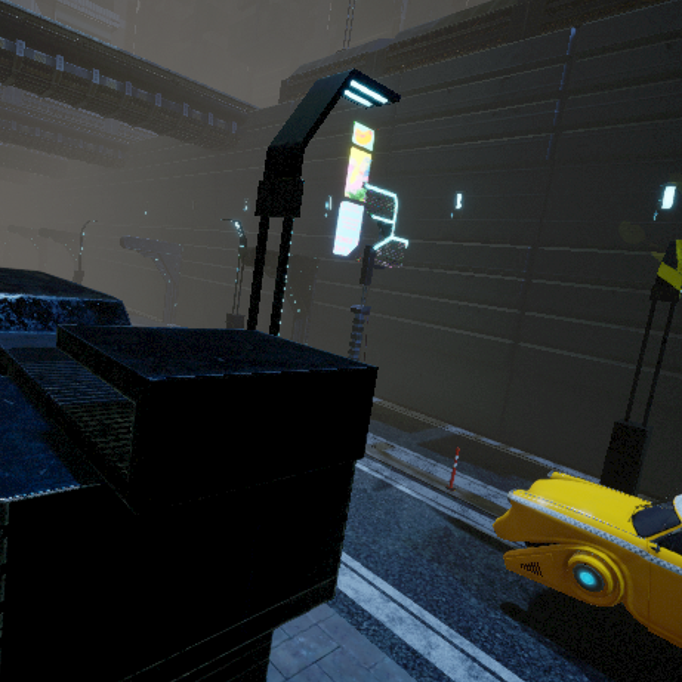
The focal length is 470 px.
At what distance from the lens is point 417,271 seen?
660 inches

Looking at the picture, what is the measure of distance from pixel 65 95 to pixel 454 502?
837 inches

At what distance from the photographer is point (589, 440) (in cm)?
1330

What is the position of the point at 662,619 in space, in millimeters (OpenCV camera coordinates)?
(3580, 3124, 5611)

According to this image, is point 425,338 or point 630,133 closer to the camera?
point 630,133

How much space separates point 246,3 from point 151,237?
28.4 m

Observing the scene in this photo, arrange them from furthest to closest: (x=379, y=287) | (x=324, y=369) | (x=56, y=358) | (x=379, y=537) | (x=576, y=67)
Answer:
(x=379, y=287)
(x=576, y=67)
(x=379, y=537)
(x=56, y=358)
(x=324, y=369)

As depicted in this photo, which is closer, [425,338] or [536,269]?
[536,269]

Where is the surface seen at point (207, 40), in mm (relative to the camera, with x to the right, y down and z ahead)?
(-14135, -31597, 48692)

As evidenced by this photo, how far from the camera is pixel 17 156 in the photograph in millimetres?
40865

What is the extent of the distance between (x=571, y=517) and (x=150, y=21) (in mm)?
72853

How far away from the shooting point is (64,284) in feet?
15.8

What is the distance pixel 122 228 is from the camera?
3472 cm

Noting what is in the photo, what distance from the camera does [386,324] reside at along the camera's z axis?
1767 centimetres

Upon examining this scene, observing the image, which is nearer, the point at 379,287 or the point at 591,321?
the point at 591,321

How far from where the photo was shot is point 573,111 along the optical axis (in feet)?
43.9

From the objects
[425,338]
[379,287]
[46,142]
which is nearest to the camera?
[425,338]

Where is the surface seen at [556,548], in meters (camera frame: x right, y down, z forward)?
(2.80, 2.71, 6.43)

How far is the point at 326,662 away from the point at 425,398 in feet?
39.2

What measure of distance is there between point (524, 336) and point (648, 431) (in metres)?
6.31

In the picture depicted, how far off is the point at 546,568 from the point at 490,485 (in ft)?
16.0

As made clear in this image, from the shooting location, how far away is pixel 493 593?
7168 mm

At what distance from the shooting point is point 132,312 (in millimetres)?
31187
